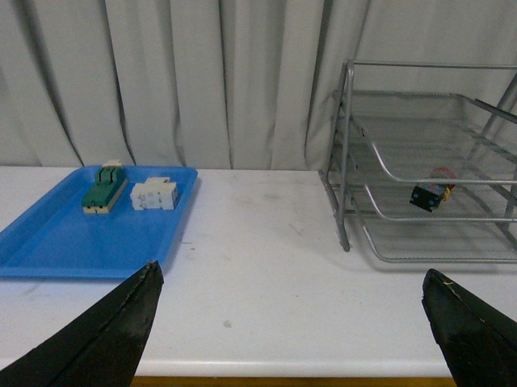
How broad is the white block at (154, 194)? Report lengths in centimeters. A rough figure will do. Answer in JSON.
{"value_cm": 8}
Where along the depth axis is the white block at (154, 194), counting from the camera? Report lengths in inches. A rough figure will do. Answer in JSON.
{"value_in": 23}
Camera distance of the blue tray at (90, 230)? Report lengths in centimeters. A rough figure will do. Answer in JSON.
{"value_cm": 55}
